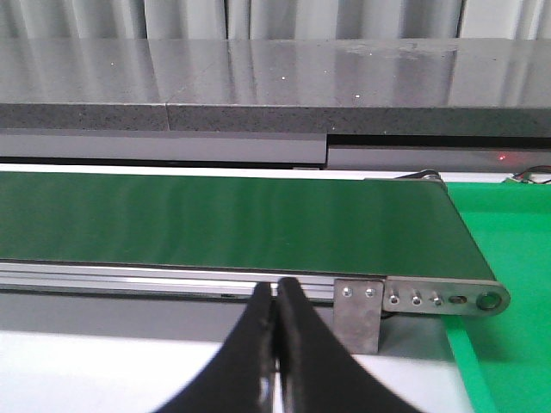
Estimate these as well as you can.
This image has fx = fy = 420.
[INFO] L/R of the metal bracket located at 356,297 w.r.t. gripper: right
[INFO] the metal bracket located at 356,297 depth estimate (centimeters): 29.6
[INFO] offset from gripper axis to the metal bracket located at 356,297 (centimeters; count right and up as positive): 5.4, -9.9
